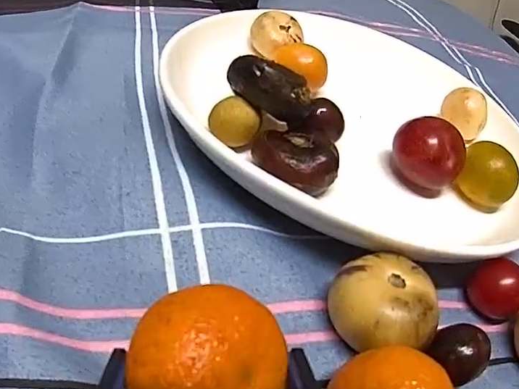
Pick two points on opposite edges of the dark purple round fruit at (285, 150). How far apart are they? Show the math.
Actual size ≈ 4.1 cm
Endpoints: (257, 137), (335, 175)
Apparent size = √((335 − 257)² + (175 − 137)²) = 87 px
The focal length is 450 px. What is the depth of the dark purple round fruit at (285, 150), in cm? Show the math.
Distance = focal length × actual size ÷ apparent size = 450 × 4.1 ÷ 87 = 21.2 cm
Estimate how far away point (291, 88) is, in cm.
19.9
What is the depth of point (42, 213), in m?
0.191
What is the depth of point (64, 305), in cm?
16.4
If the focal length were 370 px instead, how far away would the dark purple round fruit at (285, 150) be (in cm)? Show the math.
Distance = focal length × actual size ÷ apparent size = 370 × 4.1 ÷ 87 = 17.4 cm
